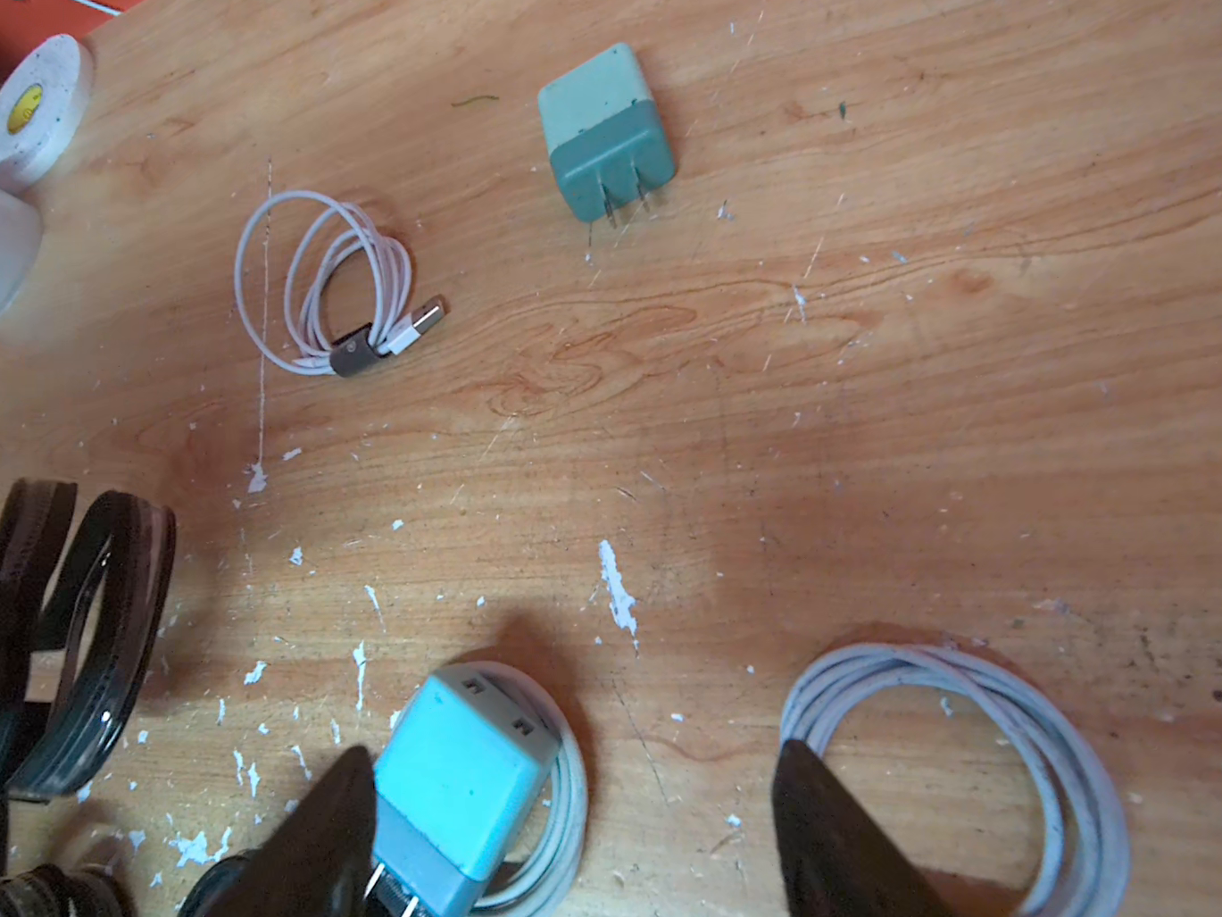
Prompt: Does the teal adapter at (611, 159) measure over 5.7 centimeters across?
A: No
B: Yes
Response: A: No

Prompt: Picture-wise, does getting the plug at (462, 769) to the teal adapter require moving it down or up?
A: down
B: up
Response: B: up

